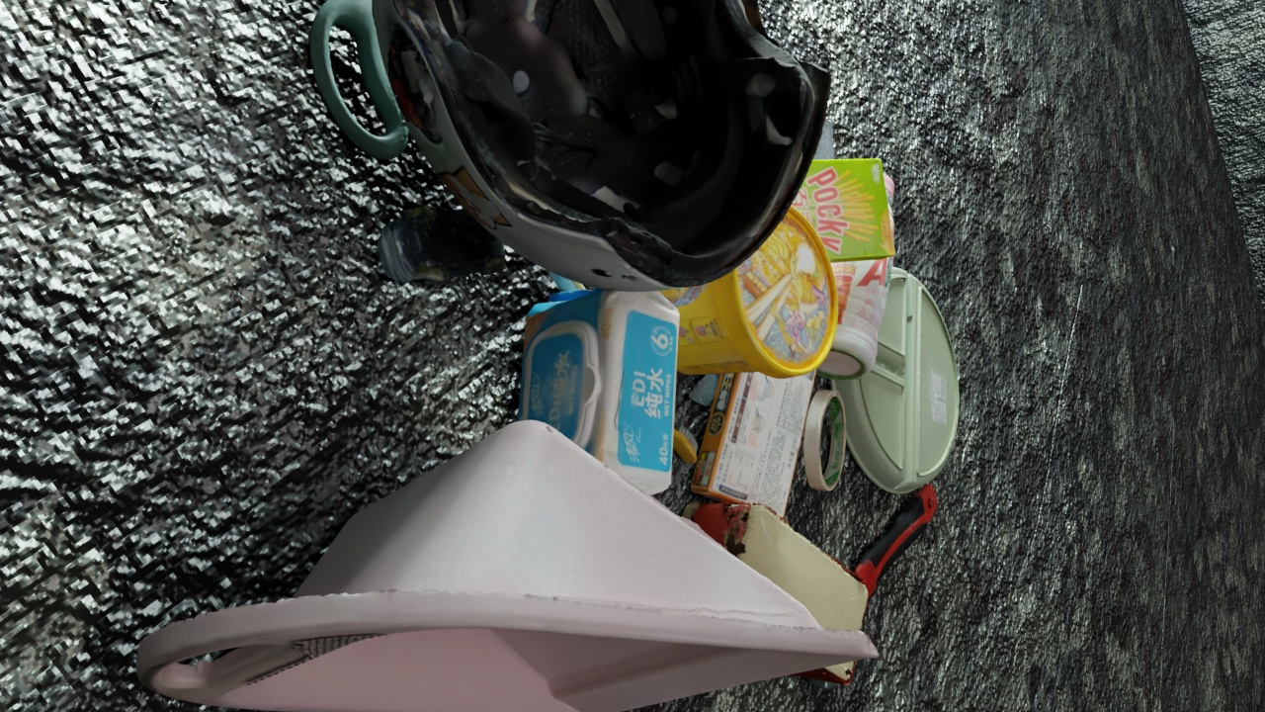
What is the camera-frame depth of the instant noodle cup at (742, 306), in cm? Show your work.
Opposite edges: (662, 292), (836, 292)
True size across the view ≈ 12.2 cm
Apparent size = 836 − 662 = 174 px
Focal length ≈ 910 px
Depth = focal length × true size ÷ apparent size = 910 × 12.2 ÷ 174 = 63.8 cm
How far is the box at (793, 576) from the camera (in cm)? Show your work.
Opposite edges: (712, 502), (847, 683)
True size across the view ≈ 16.6 cm
Apparent size = √((847 − 712)² + (683 − 502)²) = 226 px
Depth = focal length × true size ÷ apparent size = 910 × 16.6 ÷ 226 = 66.8 cm
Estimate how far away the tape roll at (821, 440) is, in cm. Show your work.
Opposite edges: (824, 389), (824, 491)
True size across the view ≈ 8.7 cm
Apparent size = 491 − 389 = 102 px
Depth = focal length × true size ÷ apparent size = 910 × 8.7 ÷ 102 = 77.6 cm
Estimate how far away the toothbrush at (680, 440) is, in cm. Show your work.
Opposite edges: (564, 278), (694, 461)
True size across the view ≈ 15.6 cm
Apparent size = √((694 − 564)² + (461 − 278)²) = 224 px
Depth = focal length × true size ÷ apparent size = 910 × 15.6 ÷ 224 = 63.4 cm
